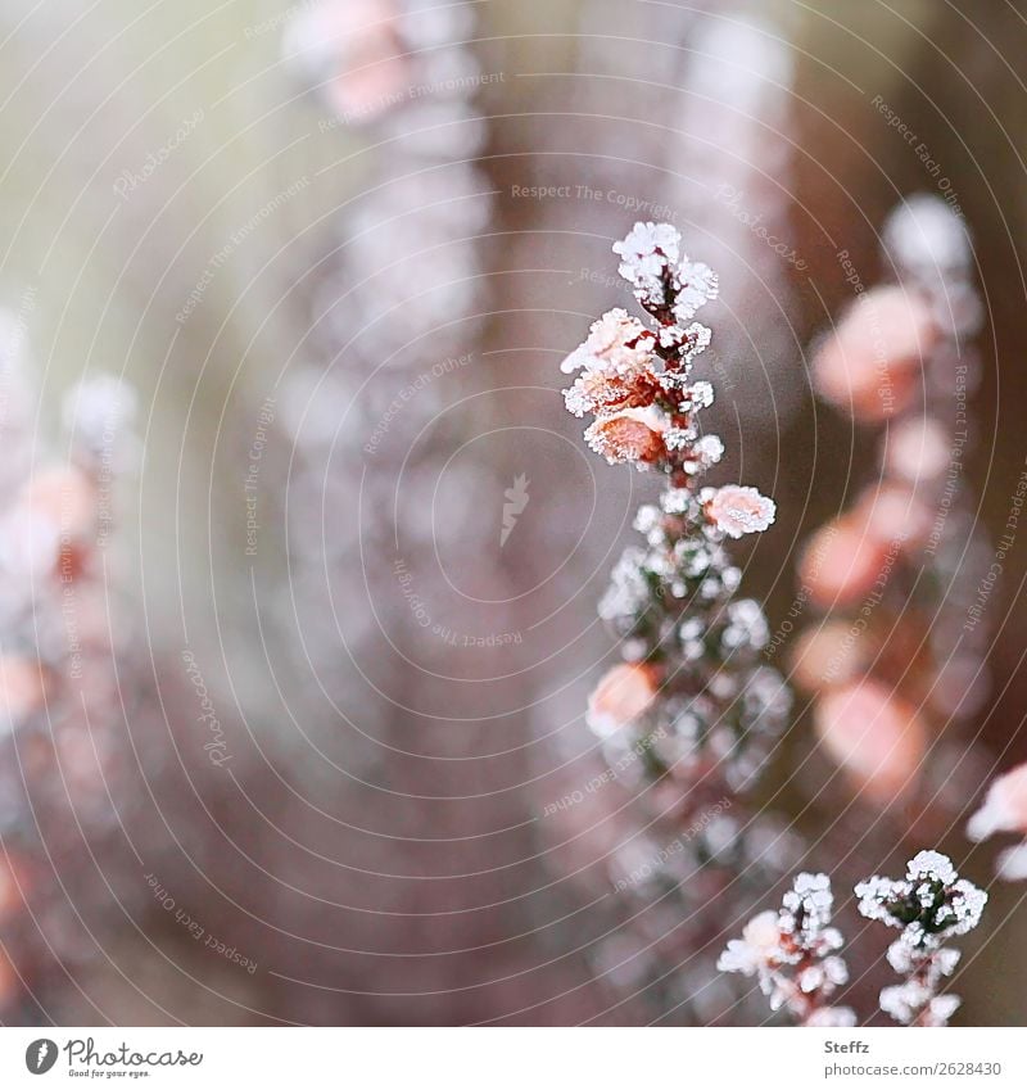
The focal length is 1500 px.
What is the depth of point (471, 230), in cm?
7.2
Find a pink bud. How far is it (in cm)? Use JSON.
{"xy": [872, 738], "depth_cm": 7.4}
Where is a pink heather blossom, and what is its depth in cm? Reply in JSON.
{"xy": [876, 353], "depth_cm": 7.3}
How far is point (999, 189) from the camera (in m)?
0.07
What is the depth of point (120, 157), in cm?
7.2
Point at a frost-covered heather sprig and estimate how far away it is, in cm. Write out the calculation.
Position in the image: (903, 524)
Edge pixels: (892, 796), (918, 195)
Size in the image = √((918 − 892)² + (796 − 195)²) = 602 px
Physical size ≈ 3.0 cm
Depth = focal length × physical size ÷ size in the image = 1500 × 3.0 ÷ 602 = 7.5 cm
